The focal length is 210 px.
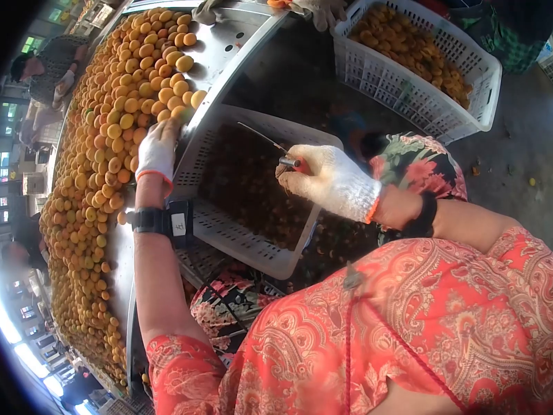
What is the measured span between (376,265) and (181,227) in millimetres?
254

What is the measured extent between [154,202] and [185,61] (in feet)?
1.09

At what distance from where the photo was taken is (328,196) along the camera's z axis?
22.4 cm

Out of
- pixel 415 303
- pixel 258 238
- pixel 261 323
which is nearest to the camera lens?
pixel 415 303

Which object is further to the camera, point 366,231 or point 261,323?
point 366,231

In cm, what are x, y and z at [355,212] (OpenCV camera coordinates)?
(8.6, 0.6, 22.1)

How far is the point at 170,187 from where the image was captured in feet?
1.02

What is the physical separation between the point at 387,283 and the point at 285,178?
0.17 meters

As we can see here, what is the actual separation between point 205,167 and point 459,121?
0.93 meters

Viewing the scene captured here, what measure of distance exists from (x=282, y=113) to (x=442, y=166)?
666mm

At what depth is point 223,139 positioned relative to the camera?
30.64 inches

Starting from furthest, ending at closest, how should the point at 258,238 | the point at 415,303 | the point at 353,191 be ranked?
the point at 258,238, the point at 353,191, the point at 415,303

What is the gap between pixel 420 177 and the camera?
0.23 meters

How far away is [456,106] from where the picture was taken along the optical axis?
1.136 ft

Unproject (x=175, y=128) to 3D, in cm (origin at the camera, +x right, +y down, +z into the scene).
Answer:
(-17.4, -13.2, 31.3)

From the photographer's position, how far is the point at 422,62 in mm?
461

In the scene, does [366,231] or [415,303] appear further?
[366,231]

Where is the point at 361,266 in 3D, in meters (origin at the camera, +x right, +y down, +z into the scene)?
(0.094, 0.066, 0.218)

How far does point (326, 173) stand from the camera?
225 millimetres

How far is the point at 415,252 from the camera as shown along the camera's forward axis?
0.17m

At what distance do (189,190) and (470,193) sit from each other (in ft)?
3.71

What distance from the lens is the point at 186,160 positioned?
29.37 inches
